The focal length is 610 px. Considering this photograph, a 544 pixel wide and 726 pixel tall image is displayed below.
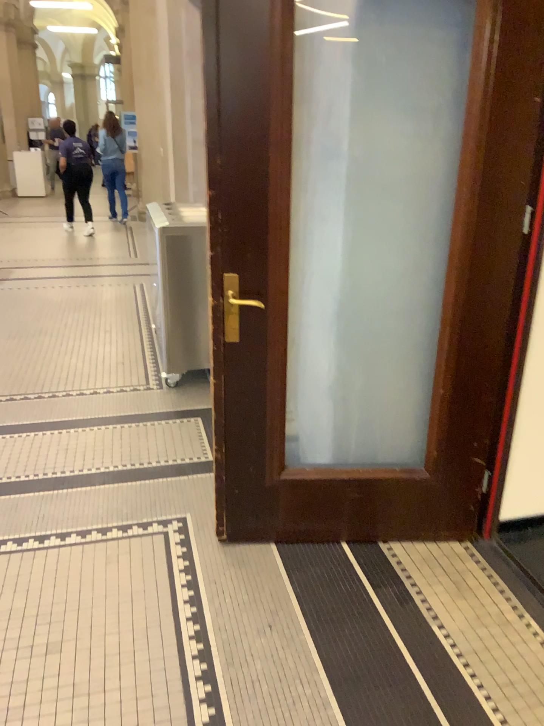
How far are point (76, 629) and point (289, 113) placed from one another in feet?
5.81

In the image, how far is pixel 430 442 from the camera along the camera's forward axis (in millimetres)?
2250

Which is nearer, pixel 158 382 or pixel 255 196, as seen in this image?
pixel 255 196

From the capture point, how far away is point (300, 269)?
262 centimetres

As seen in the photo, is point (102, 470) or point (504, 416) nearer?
point (504, 416)

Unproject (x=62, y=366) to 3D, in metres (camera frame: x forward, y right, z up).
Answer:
(4.19, -1.45, -0.03)

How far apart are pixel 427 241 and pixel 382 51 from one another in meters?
0.65

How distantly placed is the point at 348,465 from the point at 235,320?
88 centimetres

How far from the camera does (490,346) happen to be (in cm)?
215

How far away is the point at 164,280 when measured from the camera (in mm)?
3557

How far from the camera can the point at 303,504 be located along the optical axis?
2.35 metres

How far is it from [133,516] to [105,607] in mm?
514

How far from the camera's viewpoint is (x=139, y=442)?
3191 millimetres

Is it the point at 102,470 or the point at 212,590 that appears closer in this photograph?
the point at 212,590

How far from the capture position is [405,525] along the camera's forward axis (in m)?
2.40

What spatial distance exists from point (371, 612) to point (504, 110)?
66.0 inches

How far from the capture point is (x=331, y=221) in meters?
2.30

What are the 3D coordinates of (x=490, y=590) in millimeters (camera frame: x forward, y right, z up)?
(2174, 777, -819)

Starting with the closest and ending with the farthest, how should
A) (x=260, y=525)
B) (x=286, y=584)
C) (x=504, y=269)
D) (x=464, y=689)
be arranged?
(x=464, y=689) < (x=504, y=269) < (x=286, y=584) < (x=260, y=525)

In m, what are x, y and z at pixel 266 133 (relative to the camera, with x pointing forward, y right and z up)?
(1.86, -0.02, 0.70)

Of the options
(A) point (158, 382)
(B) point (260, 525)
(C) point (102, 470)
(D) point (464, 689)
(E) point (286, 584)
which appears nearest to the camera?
(D) point (464, 689)

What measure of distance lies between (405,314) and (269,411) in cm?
64

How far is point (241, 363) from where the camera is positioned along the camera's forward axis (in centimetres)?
211
